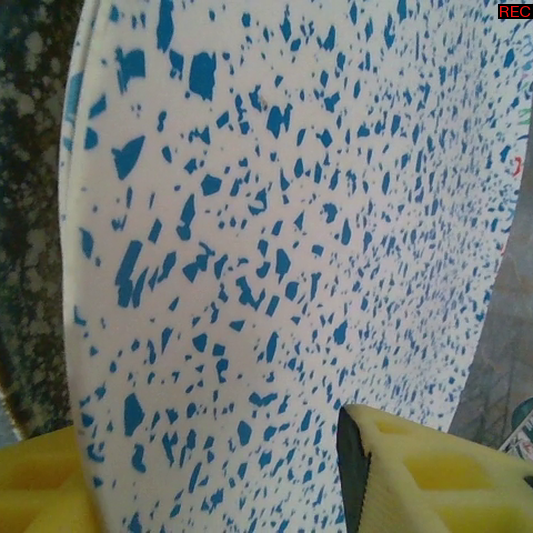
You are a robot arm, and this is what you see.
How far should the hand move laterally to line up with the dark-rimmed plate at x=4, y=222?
Maybe 4.5 cm to the left.

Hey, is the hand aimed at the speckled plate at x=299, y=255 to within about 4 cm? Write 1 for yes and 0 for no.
1

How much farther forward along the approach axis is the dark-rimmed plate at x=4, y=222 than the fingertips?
0.7 cm more.

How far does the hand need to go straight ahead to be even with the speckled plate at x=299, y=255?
Approximately 3.5 cm.

